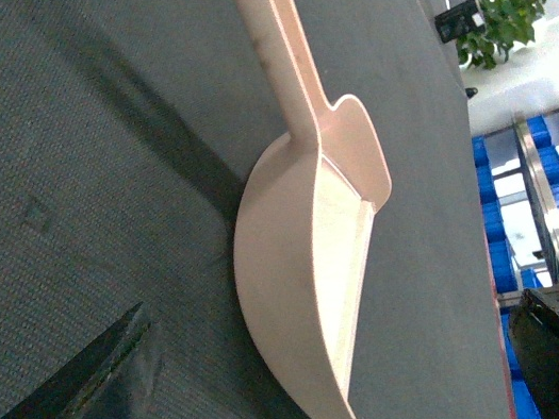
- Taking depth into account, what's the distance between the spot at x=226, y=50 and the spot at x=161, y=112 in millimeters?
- The direct distance between the spot at x=226, y=50 and the spot at x=161, y=112 works out to 94 millimeters.
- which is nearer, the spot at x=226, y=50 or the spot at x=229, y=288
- In this photo, of the spot at x=226, y=50 and the spot at x=229, y=288, the one closer to the camera is the spot at x=229, y=288.
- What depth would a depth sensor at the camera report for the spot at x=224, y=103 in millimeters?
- The estimated depth of the spot at x=224, y=103 from the camera is 285 millimeters.
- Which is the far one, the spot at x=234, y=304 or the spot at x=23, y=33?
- Seen from the camera, of the spot at x=234, y=304 and the spot at x=23, y=33 the further one is the spot at x=234, y=304.
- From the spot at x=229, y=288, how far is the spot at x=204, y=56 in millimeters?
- The spot at x=204, y=56 lies at a distance from the spot at x=229, y=288 of about 152 millimeters.
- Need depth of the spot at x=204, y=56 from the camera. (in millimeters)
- The distance between the camera and the spot at x=204, y=56 comes out to 281 millimeters.
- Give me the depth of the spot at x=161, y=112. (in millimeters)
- Looking through the camera, the spot at x=161, y=112 is about 236 millimeters away.
